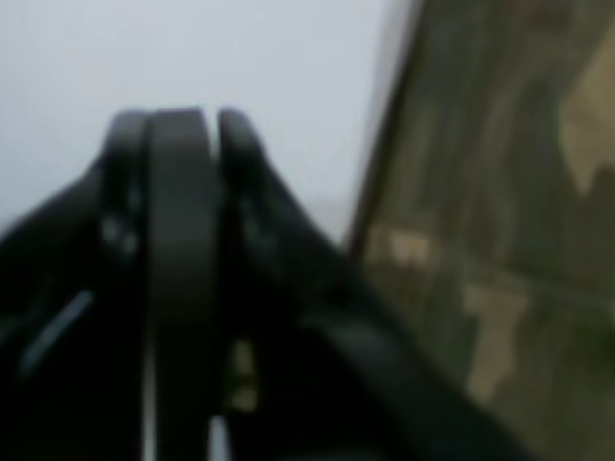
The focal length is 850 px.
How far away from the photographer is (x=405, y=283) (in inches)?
6.73

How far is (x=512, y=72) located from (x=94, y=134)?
3.28 inches

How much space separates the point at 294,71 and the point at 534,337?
70mm

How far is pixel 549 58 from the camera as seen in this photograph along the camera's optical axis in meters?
0.173

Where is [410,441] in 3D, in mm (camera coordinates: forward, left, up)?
(69, -8, -16)

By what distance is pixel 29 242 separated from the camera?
3.49 inches

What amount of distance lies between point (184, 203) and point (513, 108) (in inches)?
3.61

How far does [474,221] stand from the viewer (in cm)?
17.2

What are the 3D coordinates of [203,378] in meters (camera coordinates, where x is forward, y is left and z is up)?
(0.100, 0.013, -0.017)

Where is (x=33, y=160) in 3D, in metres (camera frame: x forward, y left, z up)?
(0.171, 0.057, 0.014)

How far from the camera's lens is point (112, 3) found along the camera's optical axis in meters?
0.172

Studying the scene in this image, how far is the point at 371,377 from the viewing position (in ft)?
0.248

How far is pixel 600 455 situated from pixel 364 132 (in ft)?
0.251

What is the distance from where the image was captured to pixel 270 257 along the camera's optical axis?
3.67 inches

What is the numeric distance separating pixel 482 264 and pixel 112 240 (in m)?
0.097

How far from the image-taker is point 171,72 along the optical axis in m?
0.171

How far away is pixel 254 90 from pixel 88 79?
0.113 feet

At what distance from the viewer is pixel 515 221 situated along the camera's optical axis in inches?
6.82
